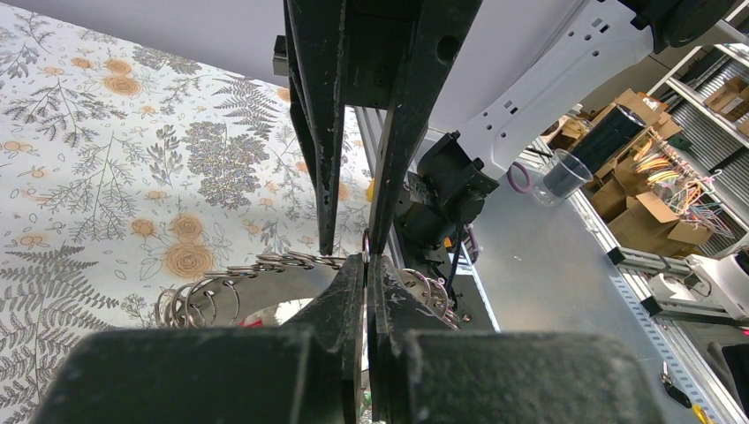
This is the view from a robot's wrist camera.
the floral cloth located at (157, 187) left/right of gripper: left
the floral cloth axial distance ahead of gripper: 201 mm
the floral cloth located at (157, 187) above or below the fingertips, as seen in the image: above
